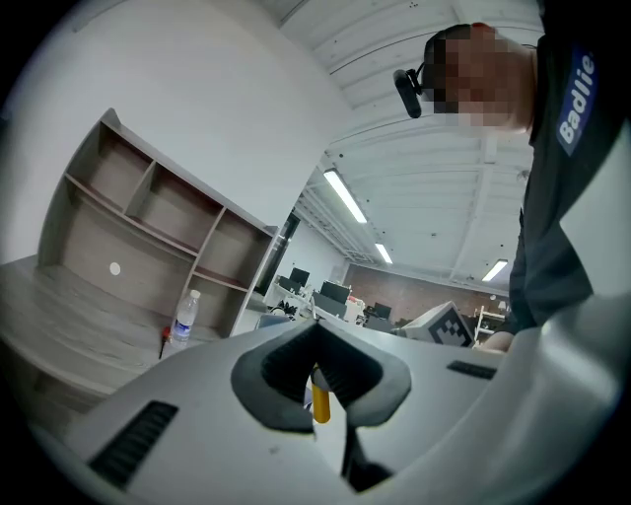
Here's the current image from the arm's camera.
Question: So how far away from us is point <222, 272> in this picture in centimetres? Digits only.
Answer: 62

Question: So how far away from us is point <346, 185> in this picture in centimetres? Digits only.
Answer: 186

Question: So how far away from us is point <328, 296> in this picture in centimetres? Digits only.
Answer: 269

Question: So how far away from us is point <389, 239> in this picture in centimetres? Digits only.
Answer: 350

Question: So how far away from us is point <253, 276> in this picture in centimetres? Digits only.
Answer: 61

